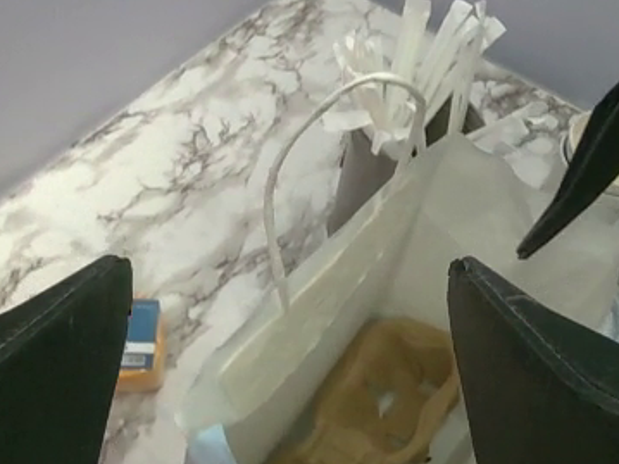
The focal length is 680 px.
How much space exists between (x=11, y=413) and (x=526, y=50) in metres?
0.845

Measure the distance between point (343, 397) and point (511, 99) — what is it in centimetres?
45.0

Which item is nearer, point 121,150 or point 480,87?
point 121,150

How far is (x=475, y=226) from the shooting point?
0.394m

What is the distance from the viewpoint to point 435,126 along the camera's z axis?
0.564 m

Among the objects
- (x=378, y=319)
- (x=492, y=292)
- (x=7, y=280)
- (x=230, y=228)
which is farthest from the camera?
(x=230, y=228)

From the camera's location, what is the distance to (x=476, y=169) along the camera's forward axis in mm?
370

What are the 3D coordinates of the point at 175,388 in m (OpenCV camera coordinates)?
(-0.106, 0.123, 0.543)

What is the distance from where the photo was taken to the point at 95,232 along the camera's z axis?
615 millimetres

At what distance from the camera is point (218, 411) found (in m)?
0.281

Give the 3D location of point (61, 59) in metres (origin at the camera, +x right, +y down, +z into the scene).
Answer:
(-0.222, -0.155, 0.596)

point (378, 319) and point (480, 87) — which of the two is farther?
point (480, 87)

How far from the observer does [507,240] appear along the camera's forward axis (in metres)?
0.383

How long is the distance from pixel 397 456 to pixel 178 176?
34.9 centimetres

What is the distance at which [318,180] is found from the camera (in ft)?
2.233

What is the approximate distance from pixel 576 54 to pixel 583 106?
7.1 centimetres

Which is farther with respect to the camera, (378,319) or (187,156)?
(187,156)

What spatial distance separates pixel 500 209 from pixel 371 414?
209mm

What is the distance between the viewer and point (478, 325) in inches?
5.00

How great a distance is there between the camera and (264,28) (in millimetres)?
807

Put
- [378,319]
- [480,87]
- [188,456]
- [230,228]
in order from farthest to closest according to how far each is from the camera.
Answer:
[480,87]
[230,228]
[378,319]
[188,456]

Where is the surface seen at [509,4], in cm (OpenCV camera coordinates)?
(24.5, -27.9, 80.8)

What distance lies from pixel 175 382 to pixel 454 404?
22.5 cm
